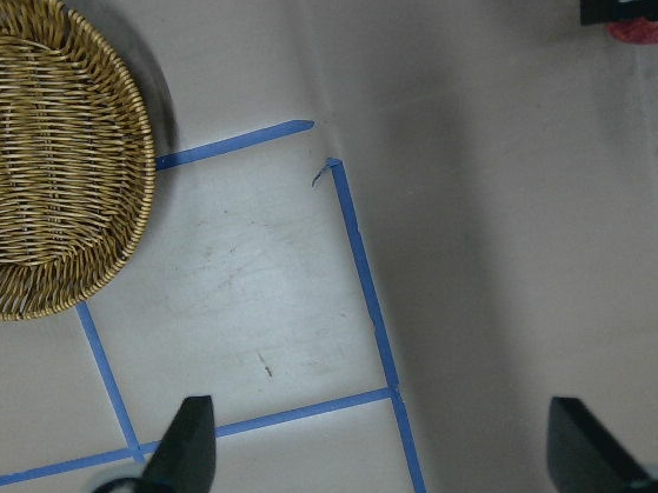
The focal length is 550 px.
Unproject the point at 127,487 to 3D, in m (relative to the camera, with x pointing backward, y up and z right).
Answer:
(-0.104, -0.045, -0.038)

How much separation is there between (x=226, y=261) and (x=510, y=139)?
0.242 m

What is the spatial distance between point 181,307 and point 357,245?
0.507 ft

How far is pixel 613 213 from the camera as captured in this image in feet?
1.414

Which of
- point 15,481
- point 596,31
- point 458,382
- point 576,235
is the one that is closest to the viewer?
point 596,31

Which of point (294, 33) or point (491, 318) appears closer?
point (294, 33)

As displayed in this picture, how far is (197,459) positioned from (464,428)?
15.90 inches

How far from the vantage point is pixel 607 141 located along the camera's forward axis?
1.364ft

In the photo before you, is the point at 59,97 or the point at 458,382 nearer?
the point at 59,97

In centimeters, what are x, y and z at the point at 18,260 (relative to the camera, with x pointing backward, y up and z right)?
(-44.1, -1.1, -24.9)

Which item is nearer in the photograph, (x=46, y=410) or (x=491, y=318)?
(x=491, y=318)

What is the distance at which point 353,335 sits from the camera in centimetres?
46.2

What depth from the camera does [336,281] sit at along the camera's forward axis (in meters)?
0.449

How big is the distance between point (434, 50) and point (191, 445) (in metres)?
0.353

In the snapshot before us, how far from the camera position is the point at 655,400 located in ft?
1.553

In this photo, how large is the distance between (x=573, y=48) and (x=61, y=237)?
1.367ft

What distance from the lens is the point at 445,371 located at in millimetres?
469

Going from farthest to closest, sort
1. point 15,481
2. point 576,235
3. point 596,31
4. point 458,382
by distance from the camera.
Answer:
point 15,481 > point 458,382 > point 576,235 > point 596,31

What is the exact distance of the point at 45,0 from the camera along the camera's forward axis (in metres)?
0.363

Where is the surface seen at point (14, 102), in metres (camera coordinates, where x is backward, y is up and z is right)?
(-0.412, 0.109, -0.237)

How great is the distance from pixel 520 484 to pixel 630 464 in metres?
0.439

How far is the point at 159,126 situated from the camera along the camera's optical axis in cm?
41.8

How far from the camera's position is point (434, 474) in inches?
19.50
